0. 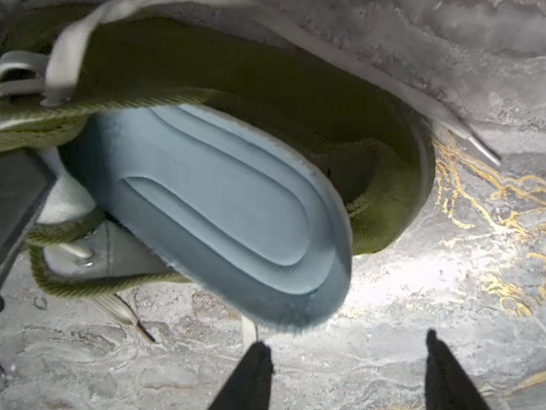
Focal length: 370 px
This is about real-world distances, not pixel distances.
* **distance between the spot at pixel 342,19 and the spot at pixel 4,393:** 41 cm
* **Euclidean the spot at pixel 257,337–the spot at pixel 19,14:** 24 cm
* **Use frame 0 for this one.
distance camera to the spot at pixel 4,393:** 39 cm
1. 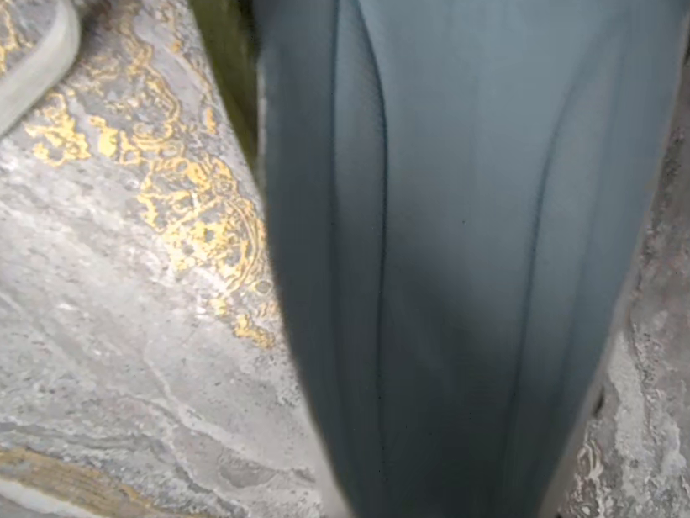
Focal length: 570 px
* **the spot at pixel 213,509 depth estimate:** 20 cm
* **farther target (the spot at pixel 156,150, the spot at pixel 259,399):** the spot at pixel 259,399
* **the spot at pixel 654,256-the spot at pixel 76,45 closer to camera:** the spot at pixel 76,45
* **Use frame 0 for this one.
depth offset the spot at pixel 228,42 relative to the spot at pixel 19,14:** -7 cm
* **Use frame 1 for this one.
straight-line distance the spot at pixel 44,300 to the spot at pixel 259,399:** 6 cm
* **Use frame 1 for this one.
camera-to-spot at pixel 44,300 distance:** 17 cm
